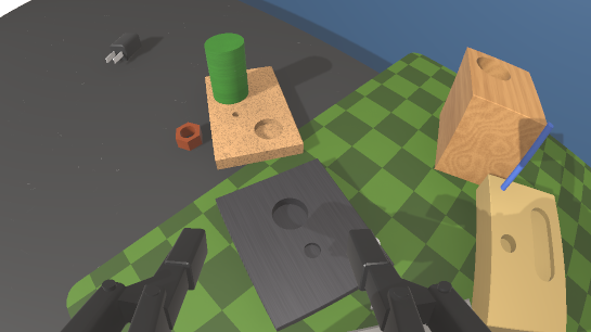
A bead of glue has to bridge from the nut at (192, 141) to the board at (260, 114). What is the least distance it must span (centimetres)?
0.9 cm

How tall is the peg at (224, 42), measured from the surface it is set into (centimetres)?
5.0 cm

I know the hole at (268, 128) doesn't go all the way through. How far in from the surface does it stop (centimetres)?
0.6 cm

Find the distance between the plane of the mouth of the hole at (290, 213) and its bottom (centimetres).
0.7 cm

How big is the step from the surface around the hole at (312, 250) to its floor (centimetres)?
0.3 cm

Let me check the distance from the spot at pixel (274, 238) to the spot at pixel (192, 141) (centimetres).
10.2 cm

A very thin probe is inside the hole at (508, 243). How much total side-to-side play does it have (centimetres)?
1.3 cm

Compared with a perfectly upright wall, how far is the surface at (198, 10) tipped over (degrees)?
90 degrees

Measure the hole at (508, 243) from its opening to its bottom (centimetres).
0.6 cm

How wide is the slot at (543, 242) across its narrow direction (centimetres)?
2.0 cm

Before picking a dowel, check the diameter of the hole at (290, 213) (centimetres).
2.2 cm

